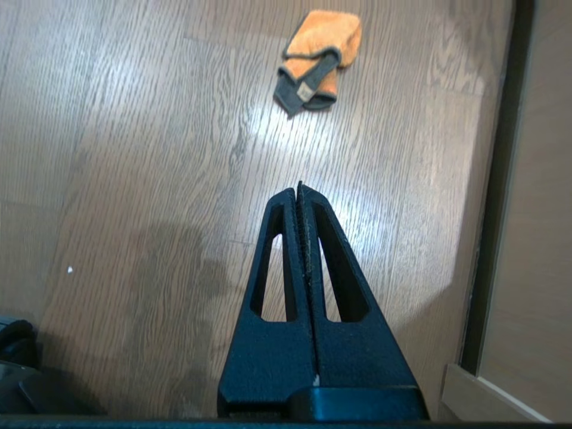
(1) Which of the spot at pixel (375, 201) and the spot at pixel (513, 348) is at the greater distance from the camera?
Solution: the spot at pixel (375, 201)
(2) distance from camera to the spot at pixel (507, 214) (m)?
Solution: 0.551 m
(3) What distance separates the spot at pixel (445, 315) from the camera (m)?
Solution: 0.596 m
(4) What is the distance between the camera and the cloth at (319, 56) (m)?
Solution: 0.550 m
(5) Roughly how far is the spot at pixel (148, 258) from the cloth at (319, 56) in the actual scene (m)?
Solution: 0.387 m
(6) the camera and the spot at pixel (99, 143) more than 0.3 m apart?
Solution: yes
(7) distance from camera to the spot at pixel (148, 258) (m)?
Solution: 0.559 m
